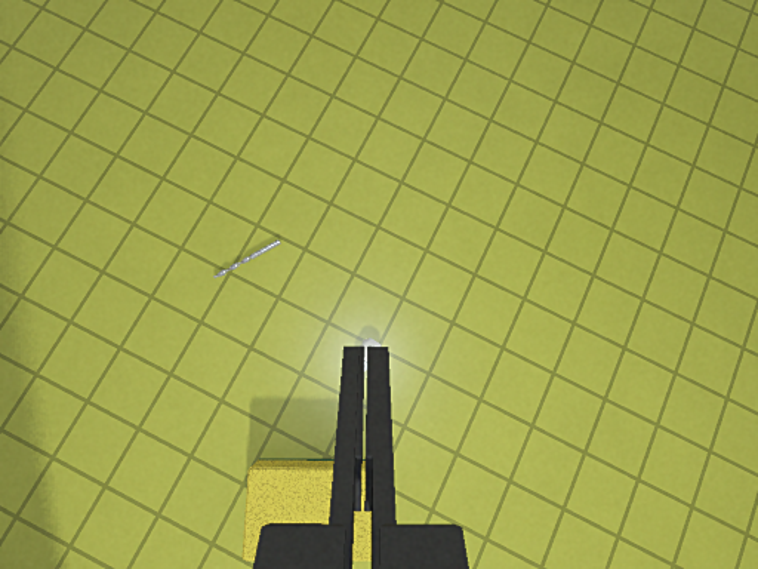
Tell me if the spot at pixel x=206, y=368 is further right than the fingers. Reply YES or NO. NO.
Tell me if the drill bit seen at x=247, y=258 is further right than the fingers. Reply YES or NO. NO.
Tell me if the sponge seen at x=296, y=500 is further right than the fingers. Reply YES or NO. NO.
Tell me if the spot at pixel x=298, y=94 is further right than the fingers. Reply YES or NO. NO.
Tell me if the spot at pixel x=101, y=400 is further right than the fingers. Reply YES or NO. NO.
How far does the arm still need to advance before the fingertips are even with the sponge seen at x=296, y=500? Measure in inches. 4.3
